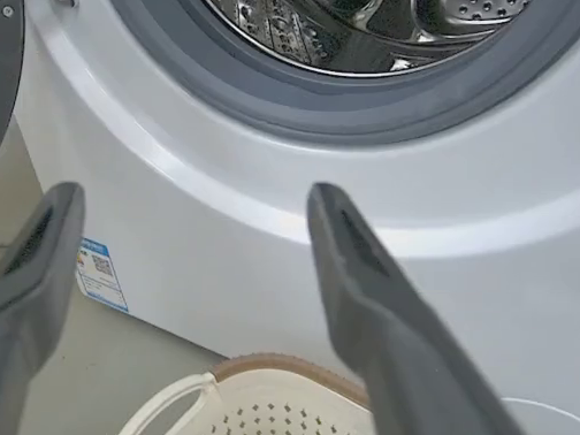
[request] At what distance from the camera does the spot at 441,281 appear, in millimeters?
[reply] About 412 millimeters
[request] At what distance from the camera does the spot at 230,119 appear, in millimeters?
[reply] About 435 millimeters
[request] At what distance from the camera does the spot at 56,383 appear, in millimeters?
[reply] About 629 millimeters
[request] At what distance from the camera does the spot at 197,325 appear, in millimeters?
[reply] About 606 millimeters
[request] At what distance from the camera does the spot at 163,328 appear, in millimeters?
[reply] About 649 millimeters
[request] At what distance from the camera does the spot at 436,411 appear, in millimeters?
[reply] About 74 millimeters
